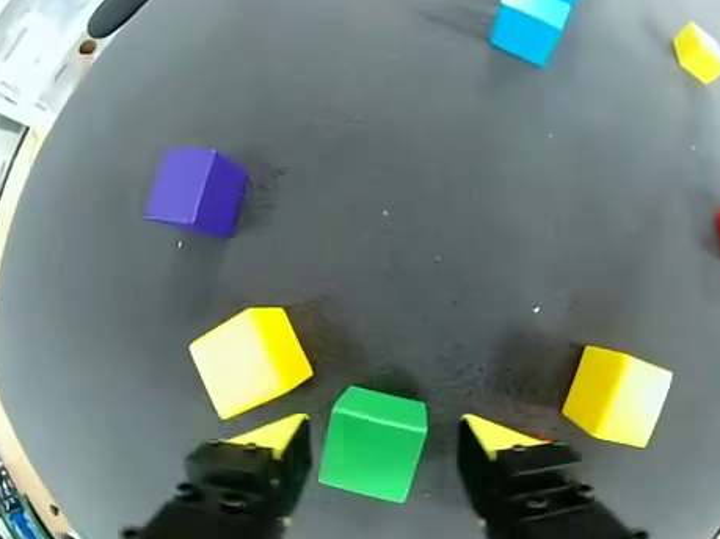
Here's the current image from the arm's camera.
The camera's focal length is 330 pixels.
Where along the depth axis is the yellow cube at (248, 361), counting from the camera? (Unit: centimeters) ~10.1 centimeters
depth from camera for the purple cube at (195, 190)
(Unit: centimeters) ~11.3 centimeters
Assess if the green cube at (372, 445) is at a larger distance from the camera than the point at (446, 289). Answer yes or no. no
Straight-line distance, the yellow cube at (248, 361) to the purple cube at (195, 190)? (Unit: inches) ~2.6 inches
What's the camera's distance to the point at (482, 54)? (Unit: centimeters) ~13.2 centimeters
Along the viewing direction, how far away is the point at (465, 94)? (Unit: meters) ~0.130 meters
